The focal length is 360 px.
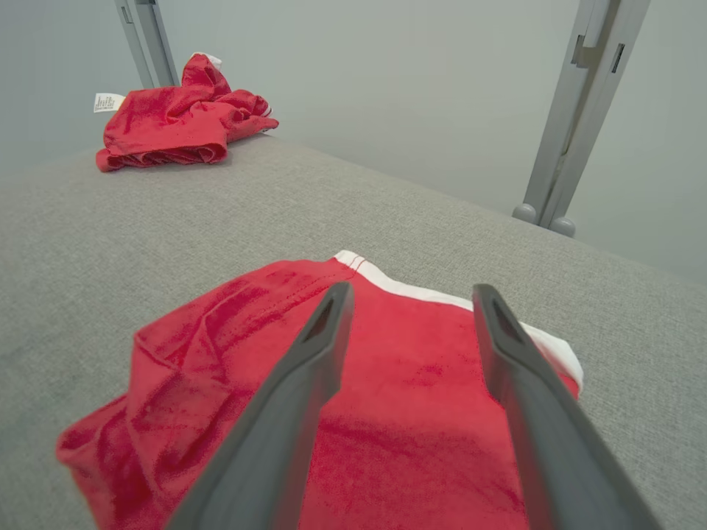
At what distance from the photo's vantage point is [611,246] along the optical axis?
555 millimetres

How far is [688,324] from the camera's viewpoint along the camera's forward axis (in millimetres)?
231

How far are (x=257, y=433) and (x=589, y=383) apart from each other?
0.671ft

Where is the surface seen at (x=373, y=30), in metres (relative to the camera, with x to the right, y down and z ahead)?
(0.035, -0.409, 0.625)

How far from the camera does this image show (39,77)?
0.83 m

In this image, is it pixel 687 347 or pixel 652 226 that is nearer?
pixel 687 347

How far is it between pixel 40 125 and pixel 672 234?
1269mm

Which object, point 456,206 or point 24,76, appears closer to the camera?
point 456,206

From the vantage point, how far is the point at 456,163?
0.66 meters

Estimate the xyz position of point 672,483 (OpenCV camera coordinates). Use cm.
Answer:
(15.3, 10.6, 15.3)

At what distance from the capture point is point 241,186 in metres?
0.39

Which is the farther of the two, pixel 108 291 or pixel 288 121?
pixel 288 121

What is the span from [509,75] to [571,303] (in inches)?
16.96

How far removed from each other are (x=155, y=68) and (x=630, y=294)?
45.23 inches

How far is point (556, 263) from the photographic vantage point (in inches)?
11.30

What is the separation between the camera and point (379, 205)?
14.05 inches

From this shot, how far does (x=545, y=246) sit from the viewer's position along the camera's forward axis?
1.020 ft

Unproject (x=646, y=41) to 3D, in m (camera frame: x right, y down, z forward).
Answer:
(0.367, -0.283, 0.403)

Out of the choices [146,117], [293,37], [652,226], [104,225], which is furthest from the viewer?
[293,37]

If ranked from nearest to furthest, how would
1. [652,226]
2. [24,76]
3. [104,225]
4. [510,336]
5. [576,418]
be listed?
[576,418] < [510,336] < [104,225] < [652,226] < [24,76]

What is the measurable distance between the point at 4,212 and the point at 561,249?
0.52 meters

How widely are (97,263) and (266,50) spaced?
679 millimetres

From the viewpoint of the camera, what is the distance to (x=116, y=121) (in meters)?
0.42
